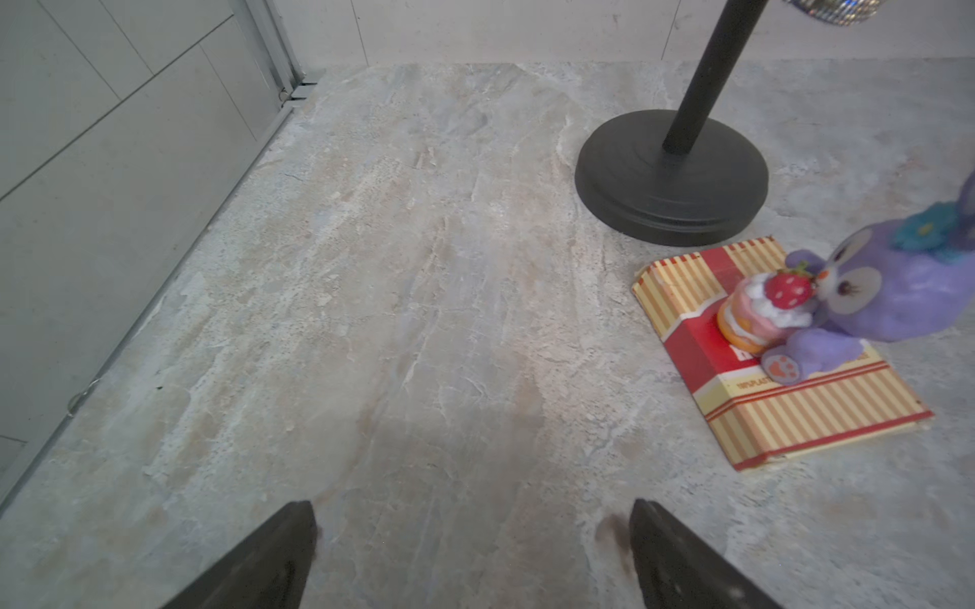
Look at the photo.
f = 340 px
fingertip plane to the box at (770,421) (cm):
3.5
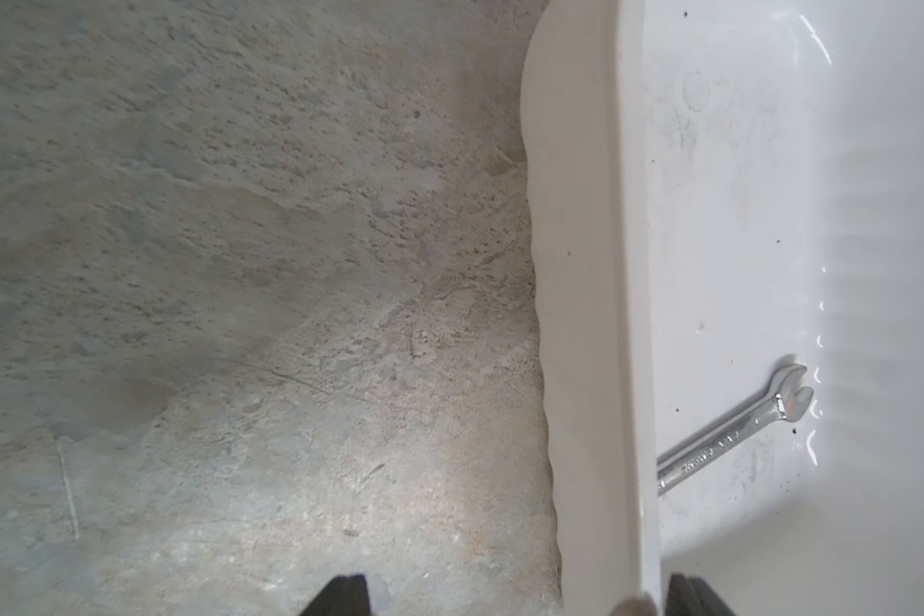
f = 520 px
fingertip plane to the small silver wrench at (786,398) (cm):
10.8
